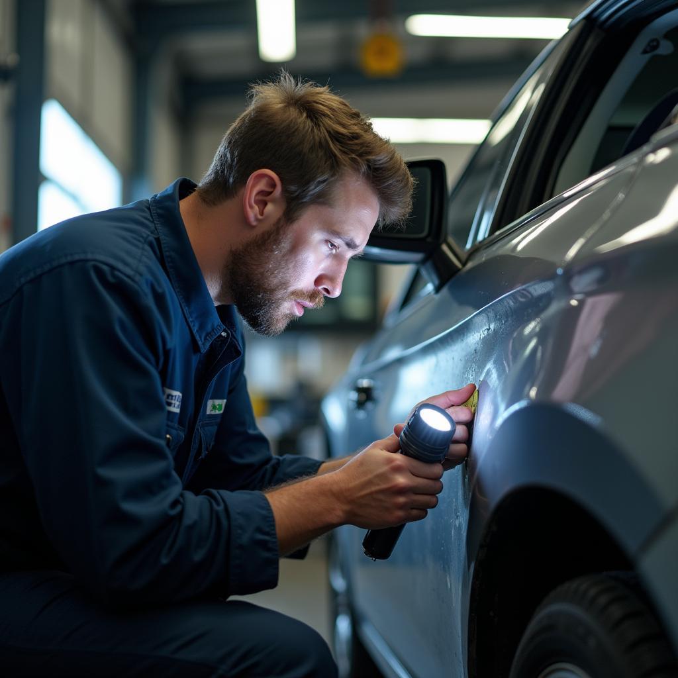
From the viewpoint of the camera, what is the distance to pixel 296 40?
8.51 meters

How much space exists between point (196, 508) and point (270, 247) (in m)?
0.46

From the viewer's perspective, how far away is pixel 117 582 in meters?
0.97

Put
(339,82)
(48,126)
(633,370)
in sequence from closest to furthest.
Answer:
(633,370) → (48,126) → (339,82)

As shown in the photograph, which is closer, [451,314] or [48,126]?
[451,314]

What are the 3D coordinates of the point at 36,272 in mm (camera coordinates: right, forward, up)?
(-403, 1074, 89)

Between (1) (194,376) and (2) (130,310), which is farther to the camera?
(1) (194,376)

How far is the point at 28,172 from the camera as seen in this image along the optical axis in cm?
465

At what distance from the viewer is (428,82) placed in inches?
357

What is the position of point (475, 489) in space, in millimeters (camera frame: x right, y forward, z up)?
(161, 956, -179)

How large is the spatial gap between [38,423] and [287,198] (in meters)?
0.52

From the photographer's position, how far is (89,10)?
6.61 m

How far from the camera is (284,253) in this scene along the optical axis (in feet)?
4.32

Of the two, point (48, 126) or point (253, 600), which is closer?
point (253, 600)

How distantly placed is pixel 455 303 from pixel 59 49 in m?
5.50

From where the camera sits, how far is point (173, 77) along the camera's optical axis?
935 cm

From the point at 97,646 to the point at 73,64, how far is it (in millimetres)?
6070

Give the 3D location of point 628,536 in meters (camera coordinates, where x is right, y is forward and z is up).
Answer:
(0.22, 0.61, -0.15)

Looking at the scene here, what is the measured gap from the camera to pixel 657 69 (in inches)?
53.5

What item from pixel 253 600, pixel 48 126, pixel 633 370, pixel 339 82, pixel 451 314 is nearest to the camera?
pixel 633 370

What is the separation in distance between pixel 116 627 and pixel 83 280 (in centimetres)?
44

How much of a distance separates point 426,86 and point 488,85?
0.83 m

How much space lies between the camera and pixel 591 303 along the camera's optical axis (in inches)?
28.5
